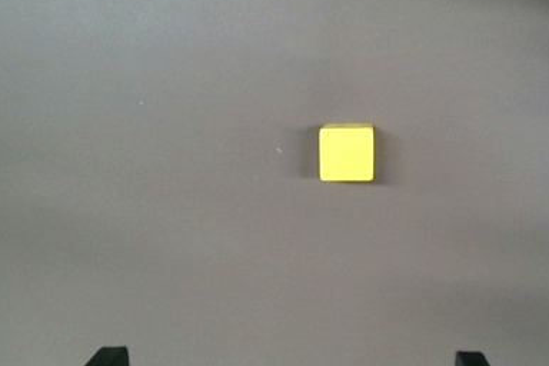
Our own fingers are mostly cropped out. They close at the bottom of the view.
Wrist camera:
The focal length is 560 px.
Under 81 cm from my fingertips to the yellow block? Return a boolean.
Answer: true
